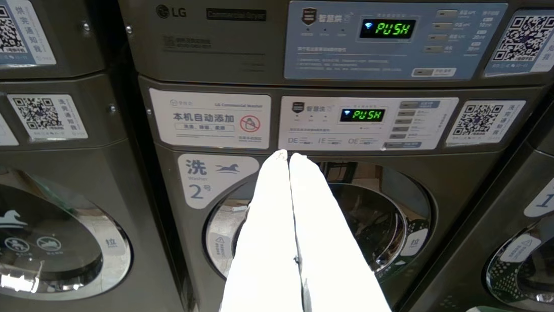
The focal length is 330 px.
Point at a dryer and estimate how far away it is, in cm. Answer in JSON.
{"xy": [506, 267], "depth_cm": 83.8}
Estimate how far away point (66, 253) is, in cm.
82.3
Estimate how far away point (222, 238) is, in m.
0.772
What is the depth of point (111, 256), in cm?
82.2
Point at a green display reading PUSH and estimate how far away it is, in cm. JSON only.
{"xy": [377, 28], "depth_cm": 43.6}
